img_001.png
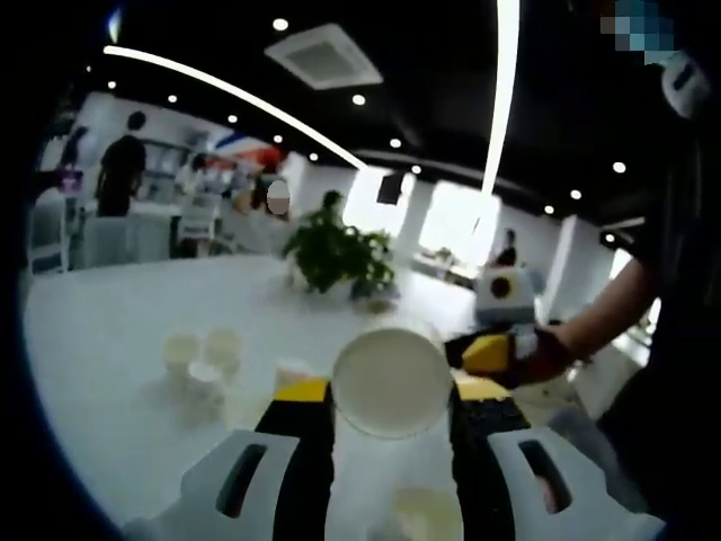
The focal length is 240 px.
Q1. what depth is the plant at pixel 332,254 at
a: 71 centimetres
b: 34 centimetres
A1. a: 71 centimetres

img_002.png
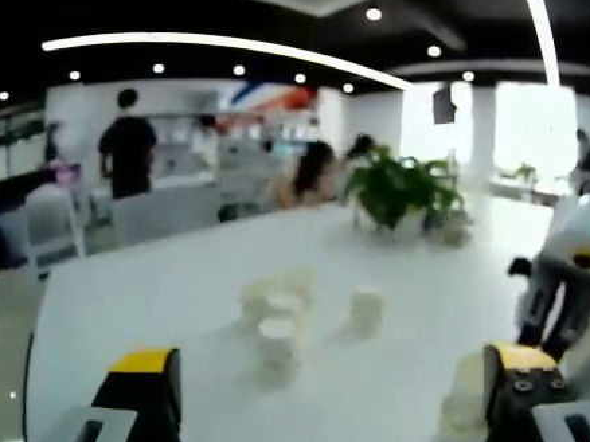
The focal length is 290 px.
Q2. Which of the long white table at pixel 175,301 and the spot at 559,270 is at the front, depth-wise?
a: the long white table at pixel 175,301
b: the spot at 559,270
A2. b: the spot at 559,270

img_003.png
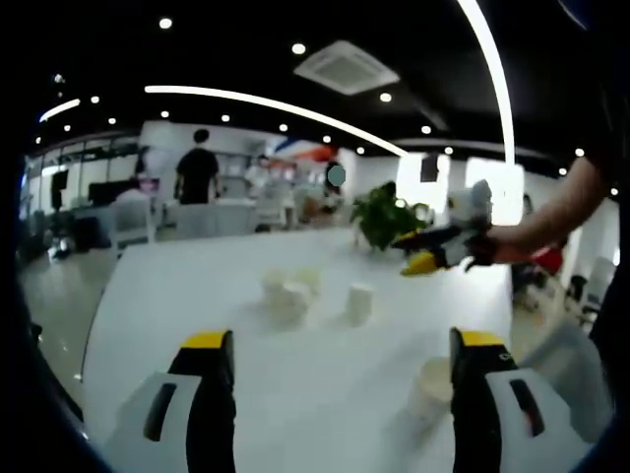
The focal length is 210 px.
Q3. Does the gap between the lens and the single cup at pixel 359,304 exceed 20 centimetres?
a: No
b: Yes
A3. b: Yes

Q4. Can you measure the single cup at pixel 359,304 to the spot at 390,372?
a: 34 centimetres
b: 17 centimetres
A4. b: 17 centimetres

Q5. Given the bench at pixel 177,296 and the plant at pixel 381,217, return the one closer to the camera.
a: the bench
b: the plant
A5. a: the bench

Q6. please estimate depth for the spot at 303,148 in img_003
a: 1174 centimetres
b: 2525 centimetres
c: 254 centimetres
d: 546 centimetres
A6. d: 546 centimetres

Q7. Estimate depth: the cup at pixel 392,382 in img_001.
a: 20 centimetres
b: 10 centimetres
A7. b: 10 centimetres

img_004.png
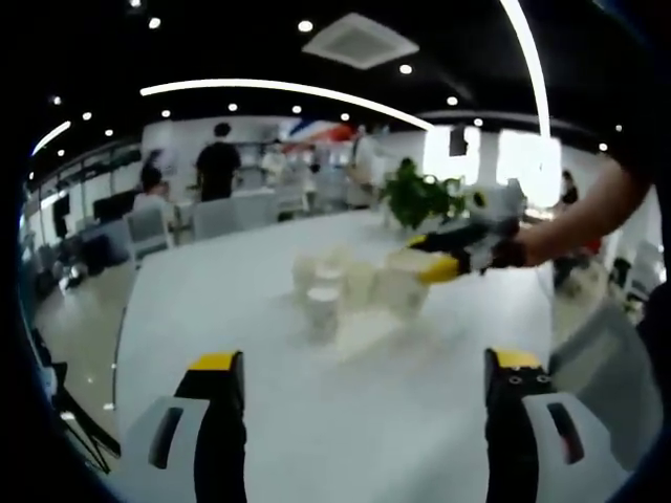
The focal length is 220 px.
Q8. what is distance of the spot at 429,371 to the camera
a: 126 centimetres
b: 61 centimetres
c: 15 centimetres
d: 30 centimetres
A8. d: 30 centimetres

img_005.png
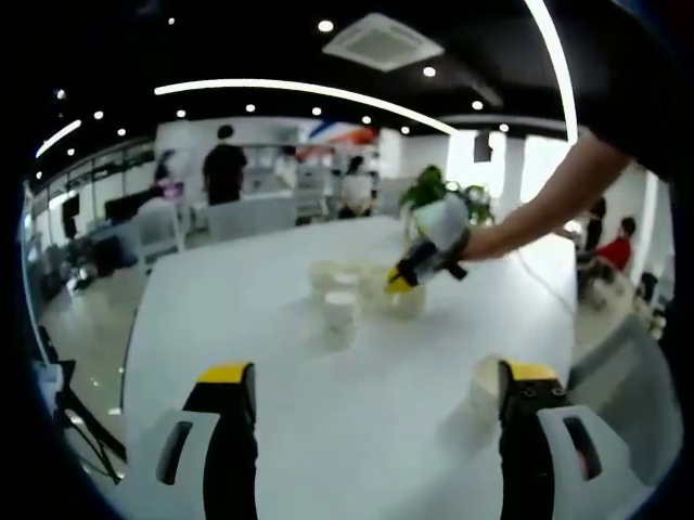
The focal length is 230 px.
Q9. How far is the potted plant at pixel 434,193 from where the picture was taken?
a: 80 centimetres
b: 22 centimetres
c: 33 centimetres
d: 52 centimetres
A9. a: 80 centimetres

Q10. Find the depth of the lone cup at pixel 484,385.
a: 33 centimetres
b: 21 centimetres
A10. b: 21 centimetres

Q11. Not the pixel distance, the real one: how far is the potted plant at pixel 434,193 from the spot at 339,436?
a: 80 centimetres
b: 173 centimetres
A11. a: 80 centimetres

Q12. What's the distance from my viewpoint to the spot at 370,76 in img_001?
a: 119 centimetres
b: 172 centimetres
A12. b: 172 centimetres

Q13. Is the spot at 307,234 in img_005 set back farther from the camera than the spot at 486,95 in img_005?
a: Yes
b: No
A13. b: No

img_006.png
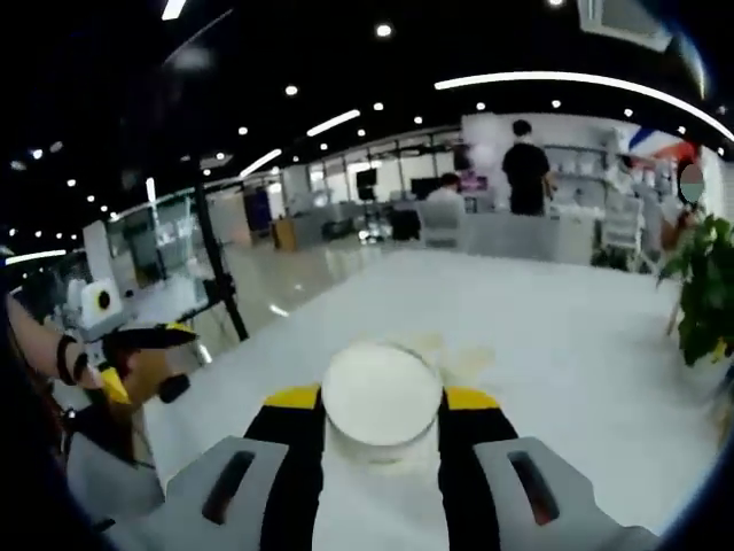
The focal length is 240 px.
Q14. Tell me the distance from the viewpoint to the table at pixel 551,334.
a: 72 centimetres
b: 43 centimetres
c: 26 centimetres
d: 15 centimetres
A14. b: 43 centimetres

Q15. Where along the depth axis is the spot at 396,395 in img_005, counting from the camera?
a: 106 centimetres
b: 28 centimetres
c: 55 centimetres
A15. b: 28 centimetres

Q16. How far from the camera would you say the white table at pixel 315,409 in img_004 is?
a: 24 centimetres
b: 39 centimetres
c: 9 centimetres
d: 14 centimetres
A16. a: 24 centimetres

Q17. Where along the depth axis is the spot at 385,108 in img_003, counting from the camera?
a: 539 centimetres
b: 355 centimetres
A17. b: 355 centimetres

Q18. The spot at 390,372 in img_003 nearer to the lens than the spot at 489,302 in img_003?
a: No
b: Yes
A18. b: Yes

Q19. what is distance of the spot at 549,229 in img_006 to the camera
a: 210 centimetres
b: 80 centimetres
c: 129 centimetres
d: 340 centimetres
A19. b: 80 centimetres

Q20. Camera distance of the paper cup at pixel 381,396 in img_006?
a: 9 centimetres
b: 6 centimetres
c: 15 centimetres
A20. a: 9 centimetres

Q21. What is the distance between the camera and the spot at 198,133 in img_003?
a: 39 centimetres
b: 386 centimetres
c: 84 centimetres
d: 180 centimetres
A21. d: 180 centimetres

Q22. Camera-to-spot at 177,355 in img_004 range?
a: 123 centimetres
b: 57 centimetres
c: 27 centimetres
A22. c: 27 centimetres

